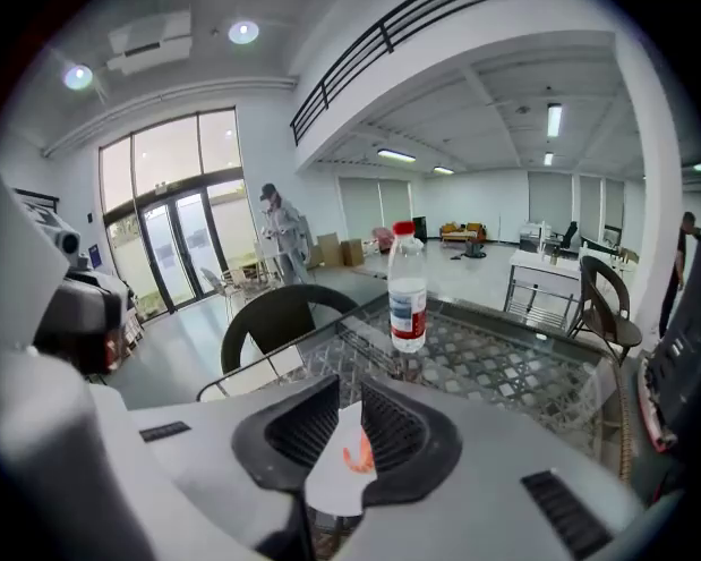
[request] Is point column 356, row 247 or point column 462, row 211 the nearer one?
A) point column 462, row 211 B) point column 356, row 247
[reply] B
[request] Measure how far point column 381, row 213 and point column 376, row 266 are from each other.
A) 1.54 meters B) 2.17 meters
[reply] B
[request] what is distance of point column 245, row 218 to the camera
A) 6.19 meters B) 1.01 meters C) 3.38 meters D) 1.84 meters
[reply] C
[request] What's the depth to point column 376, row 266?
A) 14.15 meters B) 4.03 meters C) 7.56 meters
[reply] B
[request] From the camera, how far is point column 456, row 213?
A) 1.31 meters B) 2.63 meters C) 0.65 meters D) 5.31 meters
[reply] D
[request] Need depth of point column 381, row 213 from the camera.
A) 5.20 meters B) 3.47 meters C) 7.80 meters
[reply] A
